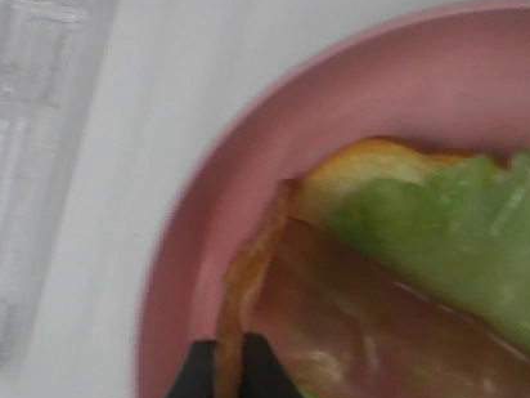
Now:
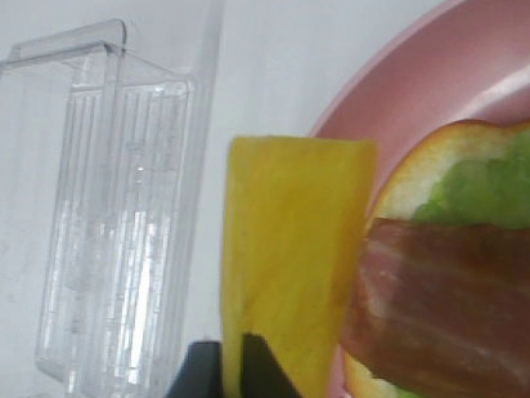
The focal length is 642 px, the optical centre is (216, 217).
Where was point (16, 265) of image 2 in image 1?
out of view
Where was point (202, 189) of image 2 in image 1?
[85, 135]
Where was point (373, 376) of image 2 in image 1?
hidden
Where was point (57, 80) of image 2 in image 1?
out of view
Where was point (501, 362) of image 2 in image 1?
[396, 380]
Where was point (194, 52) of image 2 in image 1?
out of view
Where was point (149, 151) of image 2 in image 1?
[23, 78]
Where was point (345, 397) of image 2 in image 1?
hidden
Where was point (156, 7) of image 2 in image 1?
out of view
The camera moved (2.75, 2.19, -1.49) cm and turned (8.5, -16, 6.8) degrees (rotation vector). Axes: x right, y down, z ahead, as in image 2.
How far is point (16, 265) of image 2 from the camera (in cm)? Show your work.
Match in image 1: out of view, so can't triangulate
Estimated depth ≈ 42.5 cm
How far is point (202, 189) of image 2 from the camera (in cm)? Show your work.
Match in image 1: (85, 135)
Lens distortion: small
Without the rotation = (85, 135) rotated by (-8.5, 16, -6.8) degrees = (263, 237)
Parallax in x = 263 - 202 = 61 px
Pixels from centre = 263 - 216 = 47 px
Depth = (focal length × move right - pixels from centre × move ahead) / parallax = (642 × 2.75 - 47 × (-1.49)) / 61 = (1765.5 - (-70.03)) / 61 = 1835.53 / 61 = 30.1 cm
